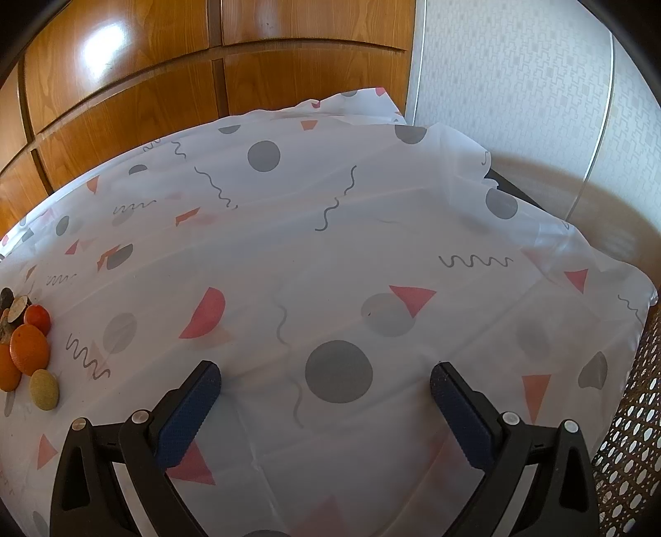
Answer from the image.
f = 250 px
Question: depth of point column 329, row 310
Give it in mm.
Answer: 136 millimetres

Question: For this image, determine the depth of point column 140, row 438. Give it in mm.
Answer: 50 millimetres

Question: Checking: how far is point column 461, row 293 from my camera right now, in mm?
Answer: 144 millimetres

Question: Give the 3D distance separating point column 461, row 293 and point column 220, row 442. Give it in mm.
Answer: 155 millimetres

Question: Estimate how far from the lens point column 220, row 442 is. Give it in mm.
Answer: 89 millimetres

Question: Determine the distance from point column 291, row 306 to point column 140, row 438. Give it in mm.
Answer: 101 millimetres

Question: Which is the more faraway one, point column 520, row 411 or point column 196, row 306?
Answer: point column 196, row 306

Question: How far is point column 291, row 306 from me, looking through this camera, in mm?
Answer: 138 millimetres

